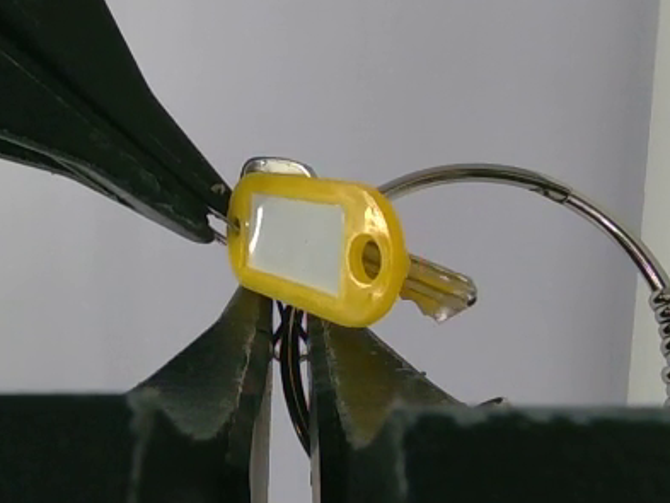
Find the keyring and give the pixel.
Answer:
[536, 188]

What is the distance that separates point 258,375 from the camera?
8.8cm

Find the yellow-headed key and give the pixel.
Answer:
(314, 251)

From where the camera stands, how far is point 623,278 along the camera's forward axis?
652mm

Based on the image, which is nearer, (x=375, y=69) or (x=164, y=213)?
(x=164, y=213)

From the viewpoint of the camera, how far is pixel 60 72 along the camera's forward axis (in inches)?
4.67

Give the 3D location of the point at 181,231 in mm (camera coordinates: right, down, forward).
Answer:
(-31, -4, 136)

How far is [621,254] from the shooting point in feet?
2.124

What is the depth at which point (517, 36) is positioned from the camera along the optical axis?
1.998ft

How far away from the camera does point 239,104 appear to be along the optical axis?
66.3 cm

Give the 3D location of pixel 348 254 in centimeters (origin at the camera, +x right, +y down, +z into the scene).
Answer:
(0.2, 0.0, 9.8)

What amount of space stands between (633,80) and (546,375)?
296 mm

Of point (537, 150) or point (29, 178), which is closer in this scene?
point (537, 150)

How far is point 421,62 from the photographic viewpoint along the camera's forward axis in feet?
2.060

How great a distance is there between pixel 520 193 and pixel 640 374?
19.1 cm

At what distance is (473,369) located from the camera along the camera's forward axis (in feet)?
2.299

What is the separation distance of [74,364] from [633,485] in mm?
775

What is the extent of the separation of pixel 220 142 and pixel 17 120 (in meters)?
0.571

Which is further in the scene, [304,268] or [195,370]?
[304,268]
